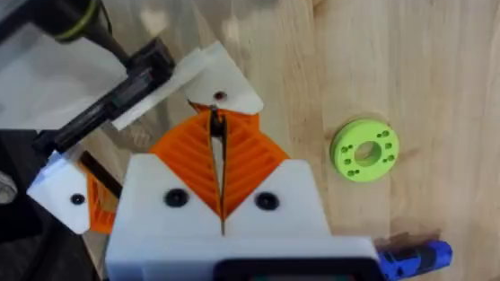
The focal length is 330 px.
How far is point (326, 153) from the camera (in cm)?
45.4
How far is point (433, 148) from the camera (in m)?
0.467
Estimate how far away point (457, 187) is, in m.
0.494
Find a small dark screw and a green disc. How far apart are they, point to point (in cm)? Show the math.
Small dark screw: at (175, 196), depth ≈ 13.9 cm
Green disc: at (365, 146), depth ≈ 45.3 cm
Offset across the image ≈ 22.3 cm
Depth offset = 45.3 - 13.9 = 31.4 cm
Straight-line distance = √(offset across the image² + depth offset²) = √(22.3² + 31.4²) = 38.5 cm
